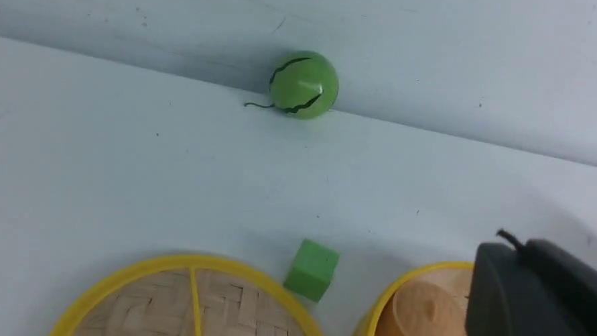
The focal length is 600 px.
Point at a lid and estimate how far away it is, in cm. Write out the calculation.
Location: (161, 321)
Endpoints: (66, 311), (306, 311)
Span in the image = 306 - 66 = 240 px
Actual span ≈ 19.3 cm
Depth = focal length · actual span / span in the image = 600 · 19.3 / 240 = 48.2 cm
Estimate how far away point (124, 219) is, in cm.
55.1
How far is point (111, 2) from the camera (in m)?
0.666
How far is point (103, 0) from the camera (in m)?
0.663
